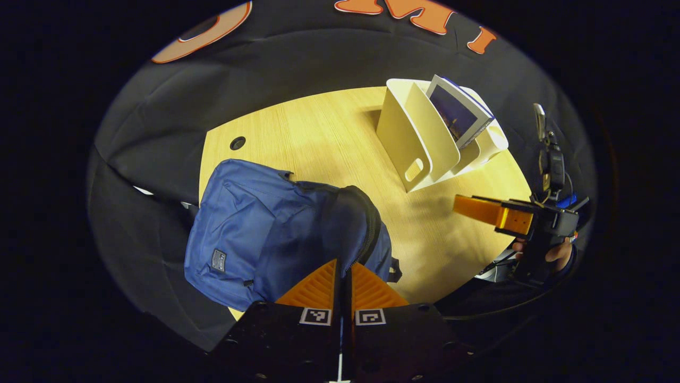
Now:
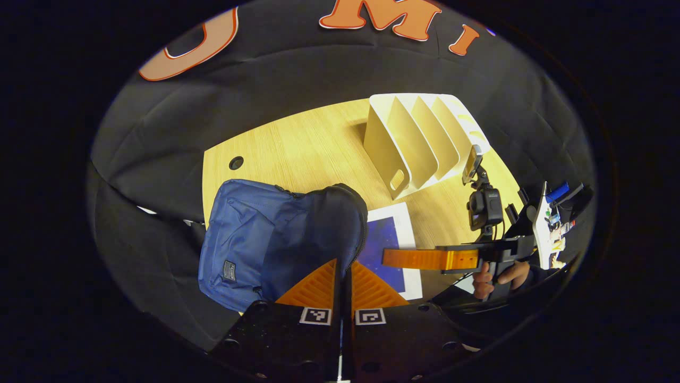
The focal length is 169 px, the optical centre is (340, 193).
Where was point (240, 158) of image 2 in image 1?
[242, 139]
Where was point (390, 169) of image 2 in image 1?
[406, 158]
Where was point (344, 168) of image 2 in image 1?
[353, 155]
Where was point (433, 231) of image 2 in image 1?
[446, 229]
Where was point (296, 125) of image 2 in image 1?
[304, 107]
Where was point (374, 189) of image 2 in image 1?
[385, 179]
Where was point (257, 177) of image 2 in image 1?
[258, 158]
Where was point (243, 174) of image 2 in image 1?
[243, 155]
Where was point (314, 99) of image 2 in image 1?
[325, 82]
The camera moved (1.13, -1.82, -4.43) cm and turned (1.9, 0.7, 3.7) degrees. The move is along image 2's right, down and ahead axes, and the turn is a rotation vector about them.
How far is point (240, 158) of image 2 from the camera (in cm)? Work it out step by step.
In image 1: (242, 139)
Lens distortion: too large to triangulate
Estimated depth: about 42.4 cm
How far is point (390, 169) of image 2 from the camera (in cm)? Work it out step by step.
In image 1: (406, 158)
Lens distortion: too large to triangulate
Estimated depth: about 33.3 cm
